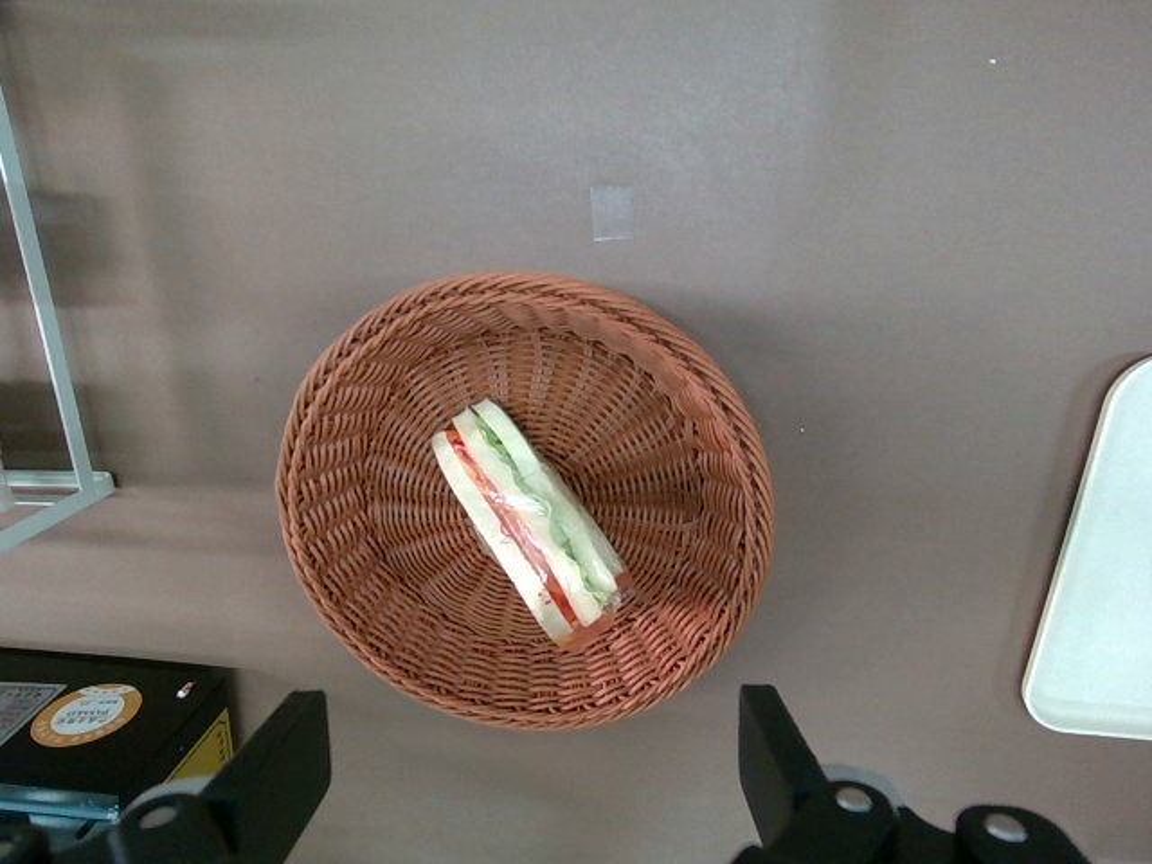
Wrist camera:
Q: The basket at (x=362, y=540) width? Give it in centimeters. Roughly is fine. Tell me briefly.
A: Width-wise, the basket at (x=362, y=540) comes in at 30 centimeters.
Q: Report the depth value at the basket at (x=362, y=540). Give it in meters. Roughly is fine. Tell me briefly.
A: The basket at (x=362, y=540) is at a depth of 0.47 meters.
